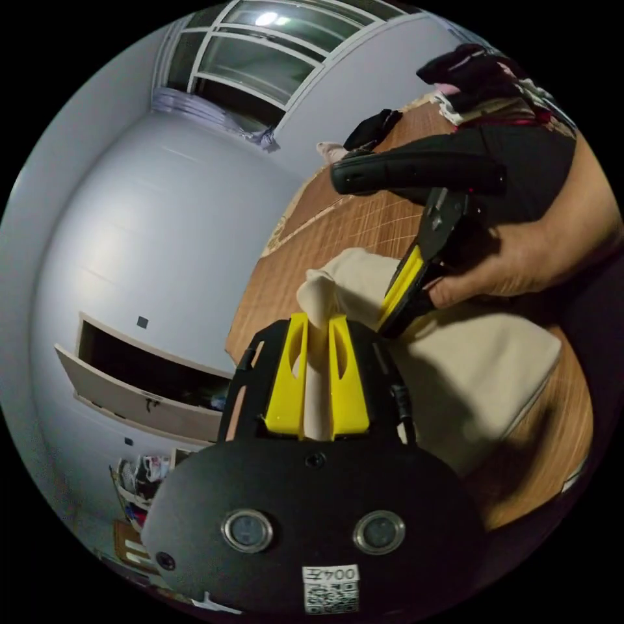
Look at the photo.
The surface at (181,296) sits 1877 millimetres from the camera.
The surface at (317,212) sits 983 millimetres from the camera.
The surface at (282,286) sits 958 millimetres from the camera.
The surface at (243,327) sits 1307 millimetres from the camera.
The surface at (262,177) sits 2303 millimetres from the camera.
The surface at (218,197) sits 1998 millimetres from the camera.
